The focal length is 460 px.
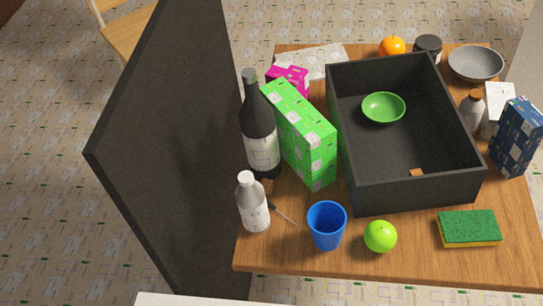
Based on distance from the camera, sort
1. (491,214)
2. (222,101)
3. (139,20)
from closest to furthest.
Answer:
1. (491,214)
2. (222,101)
3. (139,20)

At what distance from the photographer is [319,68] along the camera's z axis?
1302mm

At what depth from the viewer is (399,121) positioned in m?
1.15

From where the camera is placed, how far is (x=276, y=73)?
43.12 inches

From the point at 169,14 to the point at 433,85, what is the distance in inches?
25.27

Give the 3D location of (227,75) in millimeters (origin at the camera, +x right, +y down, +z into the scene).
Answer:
(-138, -242, 1430)

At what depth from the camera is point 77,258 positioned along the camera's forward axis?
207.0 centimetres

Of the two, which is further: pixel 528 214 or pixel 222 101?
pixel 222 101

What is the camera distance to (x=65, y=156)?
2.49m

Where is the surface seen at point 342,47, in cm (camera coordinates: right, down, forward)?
(21.2, -31.4, 135.4)

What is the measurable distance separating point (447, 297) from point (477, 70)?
96.8 cm

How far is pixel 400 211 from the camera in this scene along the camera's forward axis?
98.3 centimetres

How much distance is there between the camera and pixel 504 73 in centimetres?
254.2

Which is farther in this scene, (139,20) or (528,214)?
(139,20)

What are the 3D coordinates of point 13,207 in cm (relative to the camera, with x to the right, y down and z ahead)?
(-129.9, 27.3, 229.7)

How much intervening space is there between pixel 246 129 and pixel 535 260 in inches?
24.58

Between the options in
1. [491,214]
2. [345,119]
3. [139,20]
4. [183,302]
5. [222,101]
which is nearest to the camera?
[183,302]

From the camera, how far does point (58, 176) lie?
7.861 ft

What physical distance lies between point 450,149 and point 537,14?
4.324 feet

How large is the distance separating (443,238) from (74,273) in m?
1.68

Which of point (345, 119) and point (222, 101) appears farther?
point (222, 101)

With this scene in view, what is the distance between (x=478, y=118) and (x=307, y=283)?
1.08 m

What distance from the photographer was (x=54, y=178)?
239.3cm
